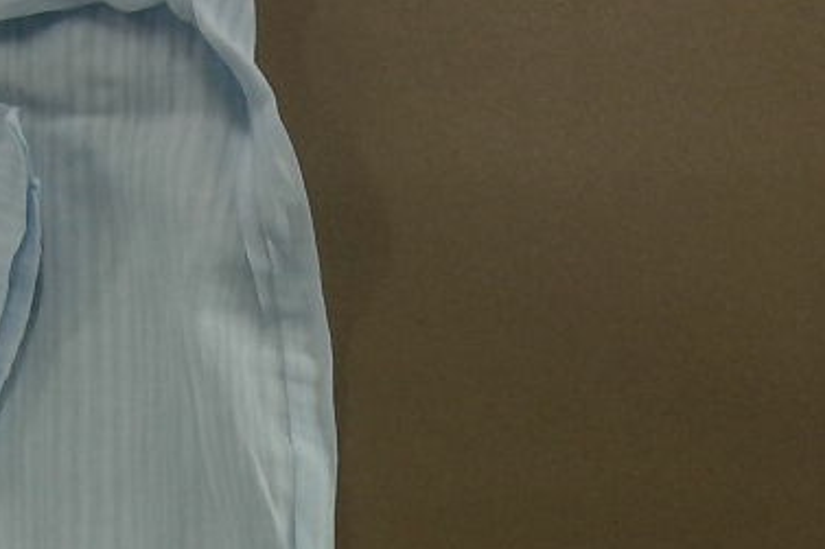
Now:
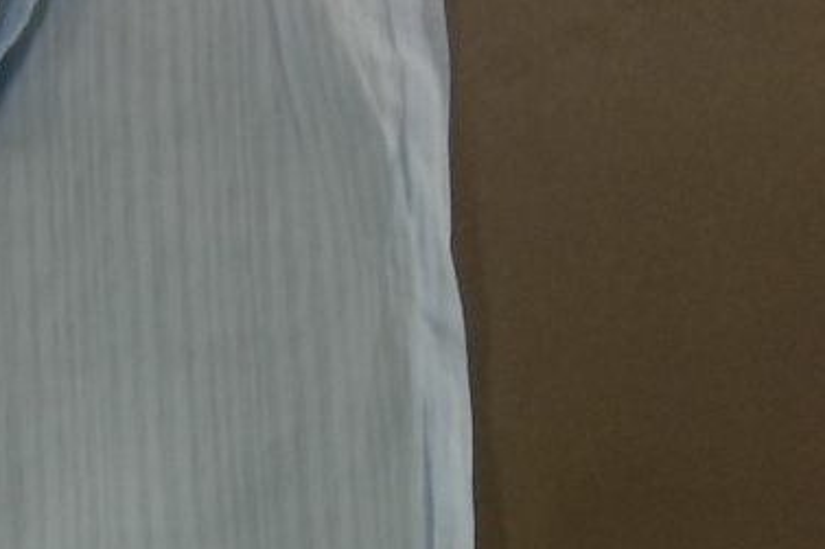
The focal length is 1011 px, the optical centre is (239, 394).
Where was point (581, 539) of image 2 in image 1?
out of view
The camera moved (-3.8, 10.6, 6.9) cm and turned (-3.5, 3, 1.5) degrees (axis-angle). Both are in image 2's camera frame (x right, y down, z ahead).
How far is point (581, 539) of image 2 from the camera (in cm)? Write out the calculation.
In image 1: out of view, so can't triangulate
Depth ~ 18.4 cm
